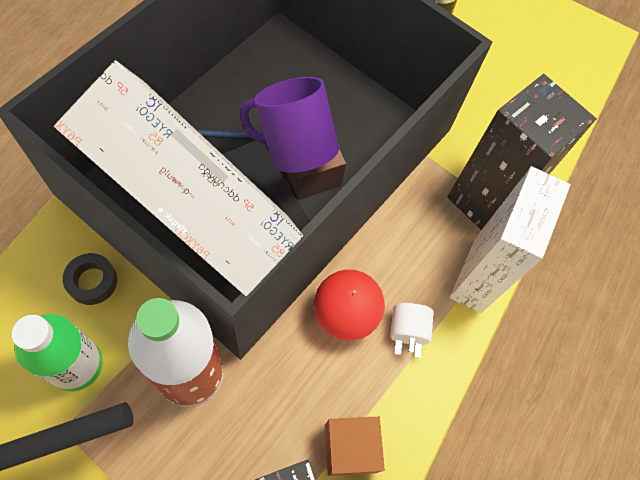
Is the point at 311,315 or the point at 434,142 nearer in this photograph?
the point at 311,315

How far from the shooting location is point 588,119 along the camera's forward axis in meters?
0.604

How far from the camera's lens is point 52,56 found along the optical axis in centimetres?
160.2

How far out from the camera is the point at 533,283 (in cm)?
145.5

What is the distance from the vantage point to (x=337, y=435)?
0.602 m

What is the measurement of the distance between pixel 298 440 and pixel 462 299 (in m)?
0.240

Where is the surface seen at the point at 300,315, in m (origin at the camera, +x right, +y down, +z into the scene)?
(-0.022, 0.085, 0.699)

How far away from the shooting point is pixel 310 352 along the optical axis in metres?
0.683

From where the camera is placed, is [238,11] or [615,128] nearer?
[238,11]

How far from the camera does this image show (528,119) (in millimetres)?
599

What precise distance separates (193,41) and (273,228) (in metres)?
0.341

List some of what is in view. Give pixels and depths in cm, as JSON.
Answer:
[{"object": "mug", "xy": [294, 124], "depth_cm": 62.6}]

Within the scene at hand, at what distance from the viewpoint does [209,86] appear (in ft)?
2.648

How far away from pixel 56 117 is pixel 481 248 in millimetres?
462

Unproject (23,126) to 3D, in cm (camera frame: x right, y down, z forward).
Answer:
(-27.4, -10.5, 57.4)

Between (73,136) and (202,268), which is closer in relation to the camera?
(73,136)

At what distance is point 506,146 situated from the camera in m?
0.624

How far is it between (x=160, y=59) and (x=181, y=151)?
10.45 inches
